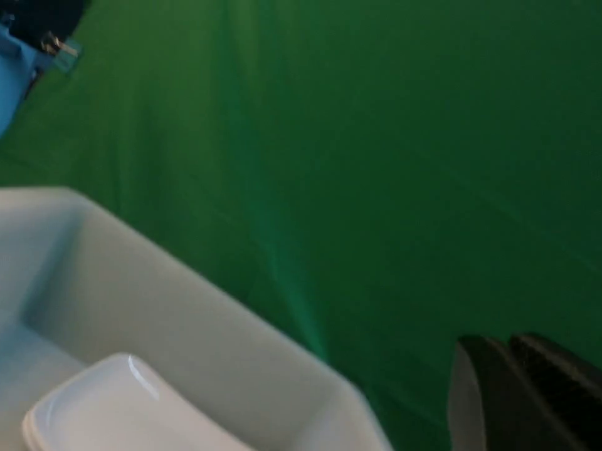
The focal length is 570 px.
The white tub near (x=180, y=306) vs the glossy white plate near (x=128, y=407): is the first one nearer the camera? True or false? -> false
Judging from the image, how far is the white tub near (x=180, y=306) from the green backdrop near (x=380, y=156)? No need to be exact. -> approximately 28 centimeters
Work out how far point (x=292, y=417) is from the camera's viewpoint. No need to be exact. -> approximately 62 centimeters
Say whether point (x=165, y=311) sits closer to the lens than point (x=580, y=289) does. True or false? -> true
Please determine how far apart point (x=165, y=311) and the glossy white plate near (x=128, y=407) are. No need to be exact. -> approximately 12 centimeters
